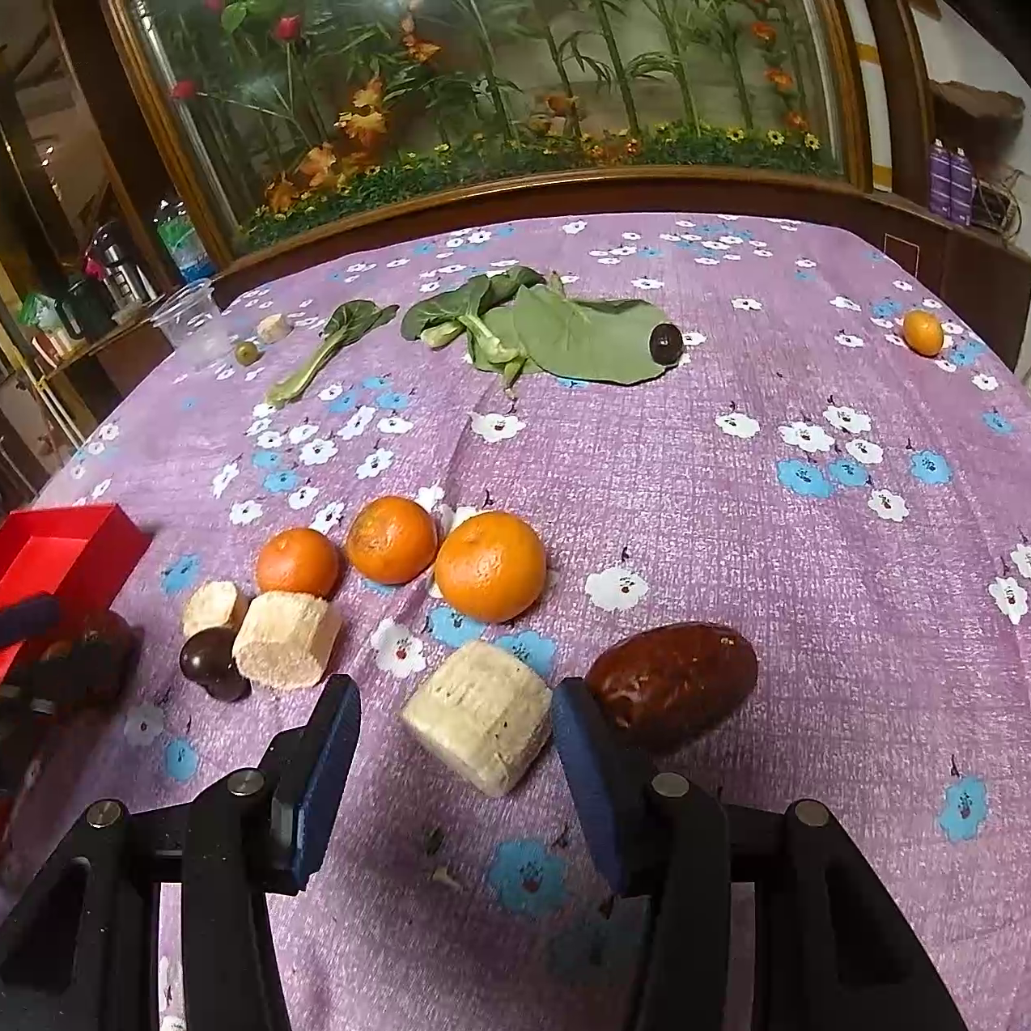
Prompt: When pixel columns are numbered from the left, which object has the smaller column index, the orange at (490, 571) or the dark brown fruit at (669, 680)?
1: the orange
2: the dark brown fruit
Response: 1

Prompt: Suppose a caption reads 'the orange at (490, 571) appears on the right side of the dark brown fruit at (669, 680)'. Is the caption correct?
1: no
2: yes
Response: 1

